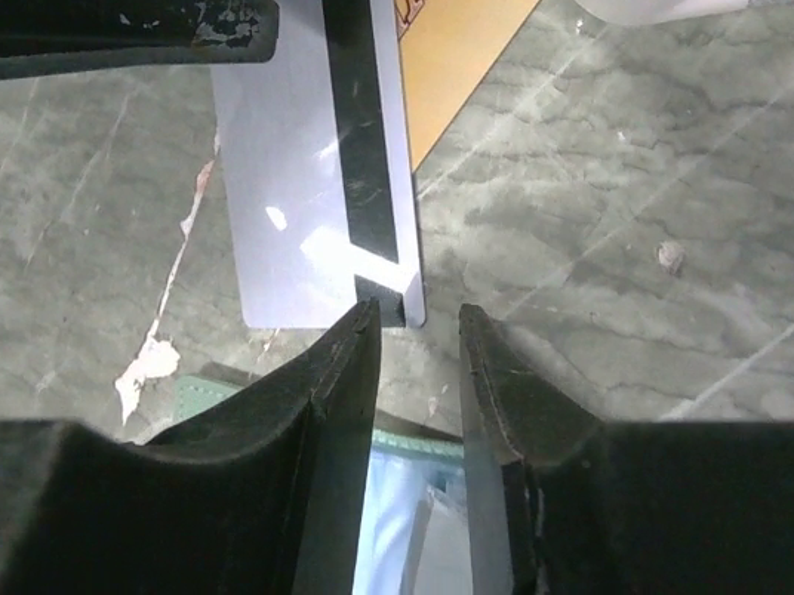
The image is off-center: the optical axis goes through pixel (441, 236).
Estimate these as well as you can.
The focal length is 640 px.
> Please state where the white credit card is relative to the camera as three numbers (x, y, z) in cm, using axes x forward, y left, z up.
(16.3, 3.3, 3.3)
